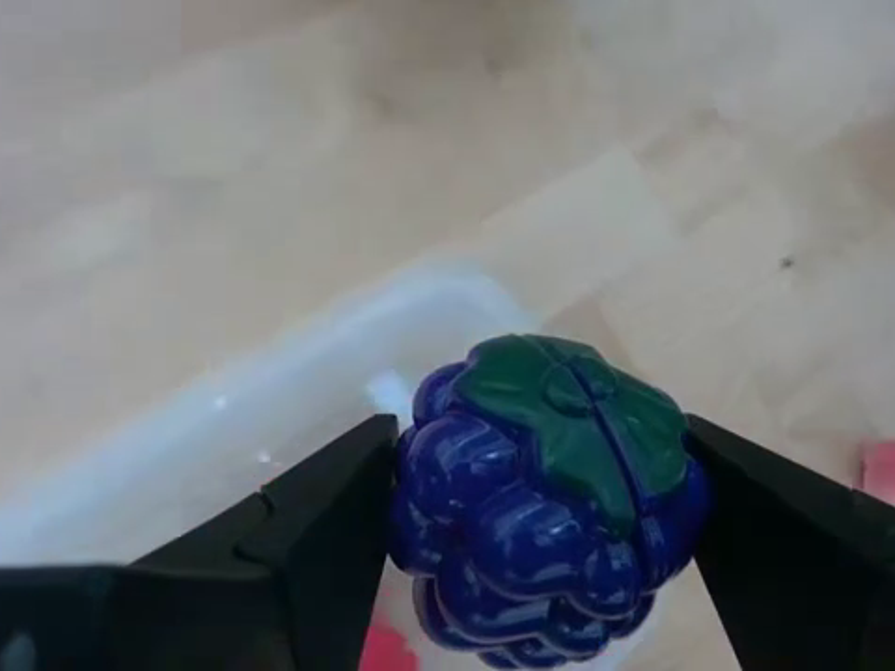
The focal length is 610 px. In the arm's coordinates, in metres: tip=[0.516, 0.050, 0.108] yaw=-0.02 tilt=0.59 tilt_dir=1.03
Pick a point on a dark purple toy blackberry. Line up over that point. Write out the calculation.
Dark purple toy blackberry: at (547, 494)
Spot straight below the gripper: (540, 445)
Offset right in the image ≈ -0.012 m
Offset up in the image ≈ -0.006 m
Image right, in the arm's axes = (cos(yaw), sin(yaw)) = (cos(-0.02), sin(-0.02)) = (1.000, -0.020)
Image up, in the arm's axes = (-sin(yaw), cos(yaw)) = (0.020, 1.000)
Move = offset right × image right + offset up × image up = -0.012 × (1.000, -0.020) + (-0.006) × (0.020, 1.000) = (-0.012, -0.006) m
New position = tip + move = (0.516, 0.050) + (-0.012, -0.006) = (0.504, 0.044) m
Distance to move = √((-0.012)² + (-0.006)²) = 0.013 m
Lined up to begin with (within 0.02 m)? 0.013 < 0.02, so yes
